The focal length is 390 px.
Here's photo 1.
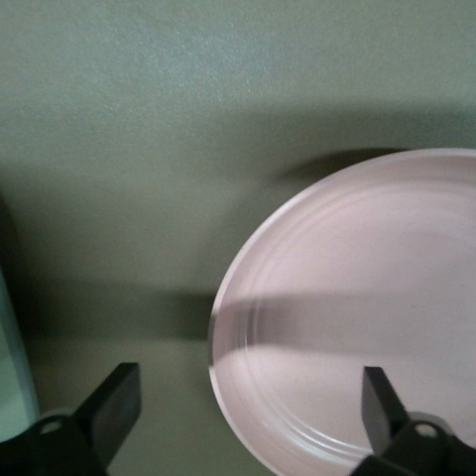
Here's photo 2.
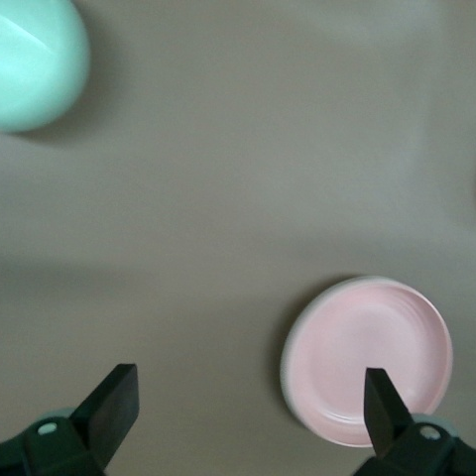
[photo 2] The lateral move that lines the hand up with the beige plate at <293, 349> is 3 cm right.
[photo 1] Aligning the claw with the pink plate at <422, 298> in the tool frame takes 8 cm right and 3 cm up.
